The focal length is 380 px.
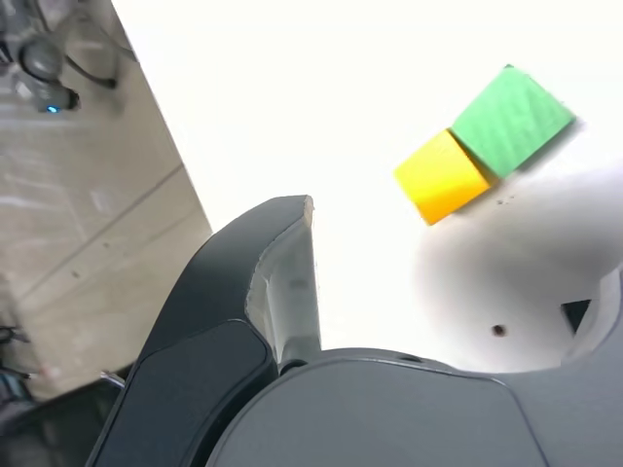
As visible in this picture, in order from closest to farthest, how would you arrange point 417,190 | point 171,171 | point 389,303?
point 417,190 < point 389,303 < point 171,171

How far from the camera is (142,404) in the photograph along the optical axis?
0.206 feet

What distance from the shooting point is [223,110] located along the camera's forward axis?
13.64 inches

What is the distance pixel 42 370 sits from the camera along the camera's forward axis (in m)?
3.208

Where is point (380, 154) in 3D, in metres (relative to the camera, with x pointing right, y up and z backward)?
(0.051, 0.057, -0.271)

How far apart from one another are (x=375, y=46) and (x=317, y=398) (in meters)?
0.249

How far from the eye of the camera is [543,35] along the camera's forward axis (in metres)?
0.200

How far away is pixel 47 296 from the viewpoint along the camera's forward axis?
111.13 inches

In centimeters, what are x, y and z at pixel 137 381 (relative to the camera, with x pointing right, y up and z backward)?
(-3.0, -2.6, -6.7)

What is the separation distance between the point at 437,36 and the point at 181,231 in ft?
5.055

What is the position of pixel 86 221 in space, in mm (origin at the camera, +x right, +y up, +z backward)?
(-1285, 74, -2179)

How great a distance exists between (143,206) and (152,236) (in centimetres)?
14.7

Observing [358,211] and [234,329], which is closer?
[234,329]

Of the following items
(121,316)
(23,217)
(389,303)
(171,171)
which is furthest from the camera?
(23,217)

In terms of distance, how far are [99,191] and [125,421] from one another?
2.230m

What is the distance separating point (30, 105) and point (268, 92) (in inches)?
54.26

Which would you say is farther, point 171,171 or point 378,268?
point 171,171

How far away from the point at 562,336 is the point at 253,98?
286 mm

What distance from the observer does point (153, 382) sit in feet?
0.216

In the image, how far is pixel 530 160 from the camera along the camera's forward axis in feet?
0.717

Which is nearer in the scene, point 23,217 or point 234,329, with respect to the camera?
point 234,329

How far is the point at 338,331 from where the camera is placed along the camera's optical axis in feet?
1.109

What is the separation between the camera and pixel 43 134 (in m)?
2.303
